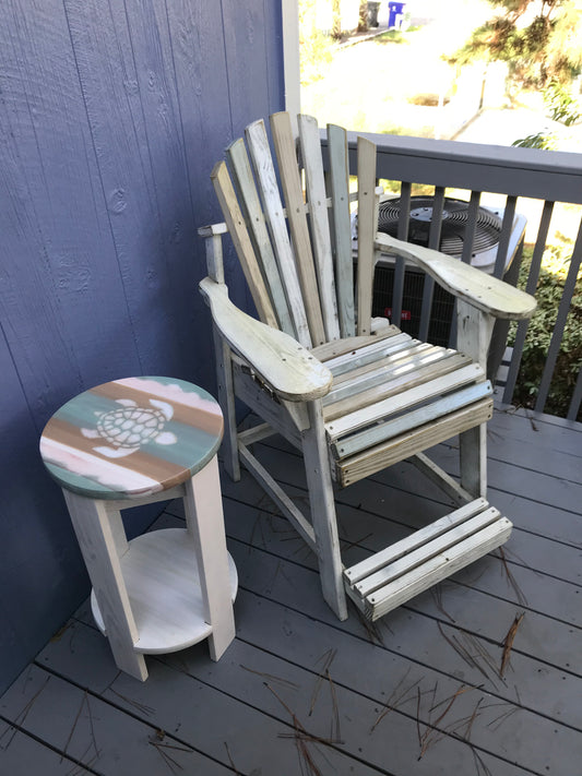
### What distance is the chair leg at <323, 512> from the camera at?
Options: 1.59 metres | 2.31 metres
2.31 metres

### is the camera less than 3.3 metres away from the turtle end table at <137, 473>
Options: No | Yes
Yes

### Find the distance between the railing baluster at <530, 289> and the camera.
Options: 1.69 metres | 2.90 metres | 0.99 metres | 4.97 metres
2.90 metres

